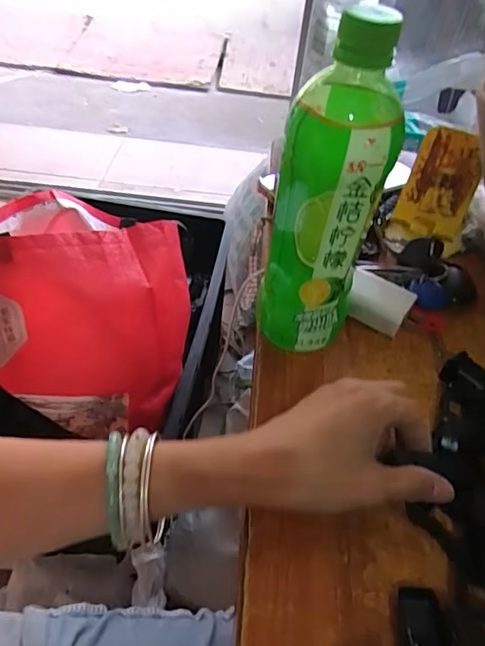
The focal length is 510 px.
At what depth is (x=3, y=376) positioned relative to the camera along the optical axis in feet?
1.995

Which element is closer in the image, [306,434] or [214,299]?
[306,434]

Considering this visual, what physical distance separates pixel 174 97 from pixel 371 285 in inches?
78.58

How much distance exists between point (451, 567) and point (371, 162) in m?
0.221

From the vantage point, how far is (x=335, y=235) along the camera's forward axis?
0.298 metres

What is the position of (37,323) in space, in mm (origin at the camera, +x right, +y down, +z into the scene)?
(-234, 0, 583)

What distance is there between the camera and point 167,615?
1.395 ft

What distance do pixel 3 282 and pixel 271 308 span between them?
1.083 ft

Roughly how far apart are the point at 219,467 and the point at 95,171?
1505mm

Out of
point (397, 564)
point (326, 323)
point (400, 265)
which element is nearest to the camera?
point (397, 564)

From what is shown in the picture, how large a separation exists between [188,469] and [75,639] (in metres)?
0.202

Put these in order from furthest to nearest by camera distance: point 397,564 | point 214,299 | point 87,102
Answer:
1. point 87,102
2. point 214,299
3. point 397,564

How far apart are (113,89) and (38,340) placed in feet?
6.412

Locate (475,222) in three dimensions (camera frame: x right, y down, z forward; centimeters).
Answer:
(22.1, -9.5, 48.5)

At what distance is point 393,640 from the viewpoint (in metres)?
0.252

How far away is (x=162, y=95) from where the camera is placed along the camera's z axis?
83.87 inches

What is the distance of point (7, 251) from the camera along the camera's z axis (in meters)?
0.536

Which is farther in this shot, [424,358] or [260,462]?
[424,358]

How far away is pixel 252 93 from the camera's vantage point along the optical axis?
2.217 meters

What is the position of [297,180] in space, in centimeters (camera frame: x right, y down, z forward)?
(3.2, -8.2, 29.3)

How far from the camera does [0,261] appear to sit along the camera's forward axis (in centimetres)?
53.4

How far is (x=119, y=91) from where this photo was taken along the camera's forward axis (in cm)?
219.5

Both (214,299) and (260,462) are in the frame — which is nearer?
(260,462)
